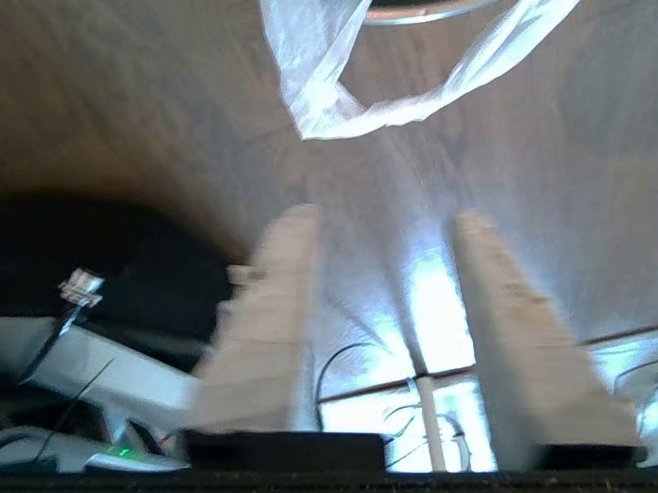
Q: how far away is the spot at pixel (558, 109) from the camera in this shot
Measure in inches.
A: around 21.1 in
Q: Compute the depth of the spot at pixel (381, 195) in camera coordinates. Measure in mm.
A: around 623 mm
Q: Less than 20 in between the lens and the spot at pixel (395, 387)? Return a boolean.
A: false
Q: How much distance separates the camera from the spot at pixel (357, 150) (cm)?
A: around 56.5 cm
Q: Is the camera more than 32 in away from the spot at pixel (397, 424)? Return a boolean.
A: true
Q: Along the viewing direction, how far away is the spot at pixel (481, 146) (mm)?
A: around 572 mm
